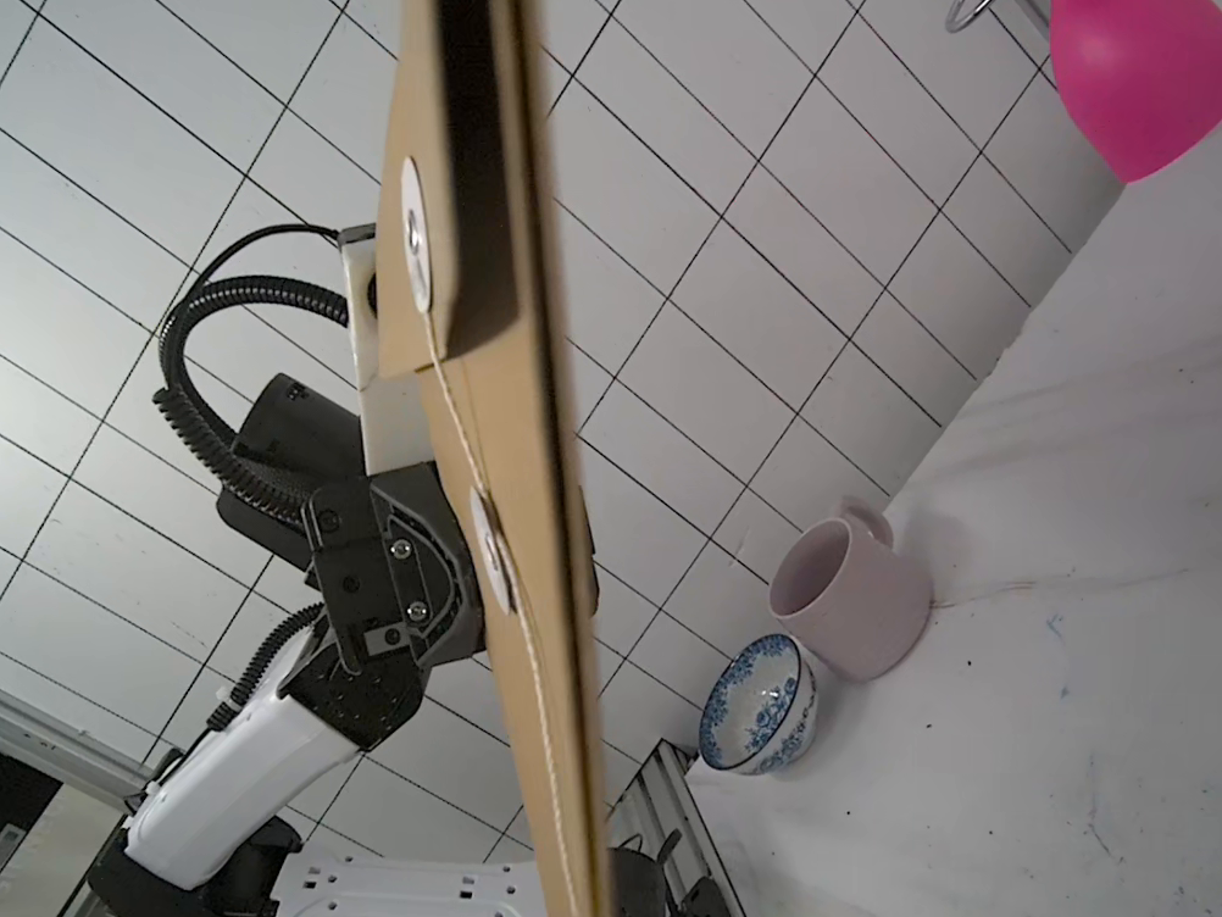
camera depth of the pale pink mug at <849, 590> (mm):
625
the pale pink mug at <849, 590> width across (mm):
124
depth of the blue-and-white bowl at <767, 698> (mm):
724
